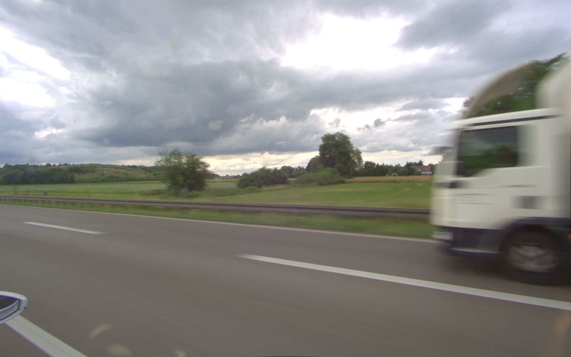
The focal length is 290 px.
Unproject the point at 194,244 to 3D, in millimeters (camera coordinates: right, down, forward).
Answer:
(-2328, 1491, 7446)

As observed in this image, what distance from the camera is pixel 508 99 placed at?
17.0 feet

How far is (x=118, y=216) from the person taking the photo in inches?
556

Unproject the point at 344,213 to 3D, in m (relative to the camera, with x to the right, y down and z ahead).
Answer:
(1.91, 0.92, 9.56)

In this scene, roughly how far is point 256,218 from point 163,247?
5.16 meters

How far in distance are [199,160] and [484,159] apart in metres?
49.8

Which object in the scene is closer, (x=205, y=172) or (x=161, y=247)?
(x=161, y=247)

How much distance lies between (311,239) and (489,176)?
453 cm

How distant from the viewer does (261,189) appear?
188 feet

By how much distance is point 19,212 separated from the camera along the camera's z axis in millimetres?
17373

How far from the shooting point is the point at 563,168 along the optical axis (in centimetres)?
407

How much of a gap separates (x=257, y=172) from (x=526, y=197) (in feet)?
213

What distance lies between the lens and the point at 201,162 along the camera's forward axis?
177 ft

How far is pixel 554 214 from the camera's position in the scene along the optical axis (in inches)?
162

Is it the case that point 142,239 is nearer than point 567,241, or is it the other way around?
point 567,241

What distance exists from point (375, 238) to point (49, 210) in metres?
20.1

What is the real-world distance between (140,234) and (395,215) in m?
7.77

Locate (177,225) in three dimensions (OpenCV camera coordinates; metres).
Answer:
(-4.03, 1.49, 10.86)

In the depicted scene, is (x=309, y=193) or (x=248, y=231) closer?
(x=248, y=231)

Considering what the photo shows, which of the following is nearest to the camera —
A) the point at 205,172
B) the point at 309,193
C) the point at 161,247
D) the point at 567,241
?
the point at 567,241

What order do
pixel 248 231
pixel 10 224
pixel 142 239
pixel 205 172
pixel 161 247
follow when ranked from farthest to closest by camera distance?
pixel 205 172
pixel 10 224
pixel 248 231
pixel 142 239
pixel 161 247

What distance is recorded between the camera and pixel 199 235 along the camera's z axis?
8723 millimetres

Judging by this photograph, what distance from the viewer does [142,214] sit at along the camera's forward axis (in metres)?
14.8
